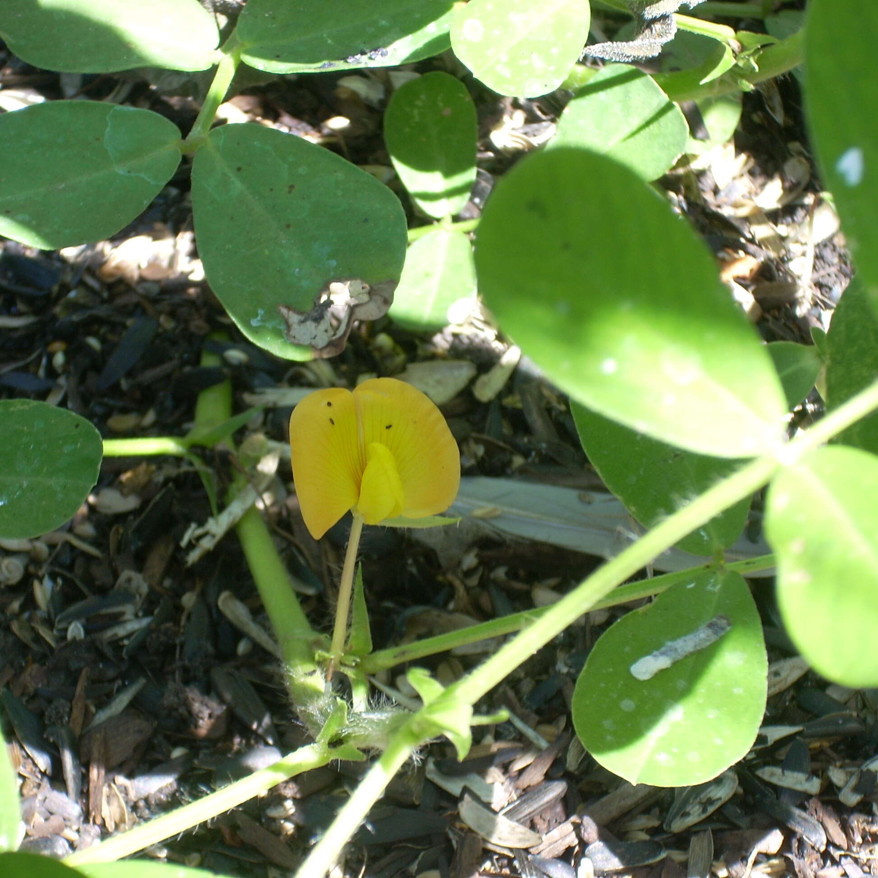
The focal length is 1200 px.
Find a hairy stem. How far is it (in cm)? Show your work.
Location: (204, 807)
Edges: (71, 864), (329, 750)
Span in the image = sqrt((329 - 71)**2 + (864 - 750)**2) = 282 px
True span ~ 2.6 cm
Depth = focal length * true span / span in the image = 1200 * 2.6 / 282 = 11.1 cm
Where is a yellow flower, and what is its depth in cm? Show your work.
Location: (371, 455)
Edges: (291, 455), (457, 455)
Span in the image = 457 - 291 = 166 px
True span ~ 1.7 cm
Depth = focal length * true span / span in the image = 1200 * 1.7 / 166 = 12.3 cm
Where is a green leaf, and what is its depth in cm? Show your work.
Location: (625, 306)
Edges: (501, 181), (765, 450)
Span in the image = sqrt((765 - 501)**2 + (450 - 181)**2) = 377 px
True span ~ 2.5 cm
Depth = focal length * true span / span in the image = 1200 * 2.5 / 377 = 8.0 cm
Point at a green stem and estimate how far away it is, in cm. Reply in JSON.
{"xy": [679, 531], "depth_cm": 8.1}
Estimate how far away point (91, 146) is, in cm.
13.0
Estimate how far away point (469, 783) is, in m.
0.15
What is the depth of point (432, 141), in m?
0.15
